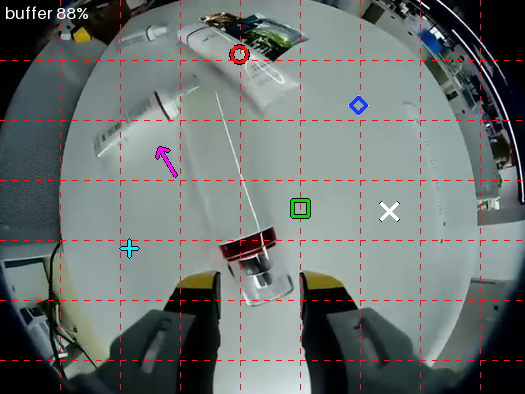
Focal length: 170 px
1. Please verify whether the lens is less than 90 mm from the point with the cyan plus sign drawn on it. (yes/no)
No
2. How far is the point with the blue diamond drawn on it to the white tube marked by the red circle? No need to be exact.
157 mm
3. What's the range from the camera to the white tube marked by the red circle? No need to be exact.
137 mm
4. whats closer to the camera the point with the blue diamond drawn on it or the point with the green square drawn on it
The point with the green square drawn on it
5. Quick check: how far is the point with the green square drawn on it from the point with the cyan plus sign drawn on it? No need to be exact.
163 mm
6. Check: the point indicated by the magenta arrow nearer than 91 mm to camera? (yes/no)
No
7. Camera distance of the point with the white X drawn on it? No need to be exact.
160 mm
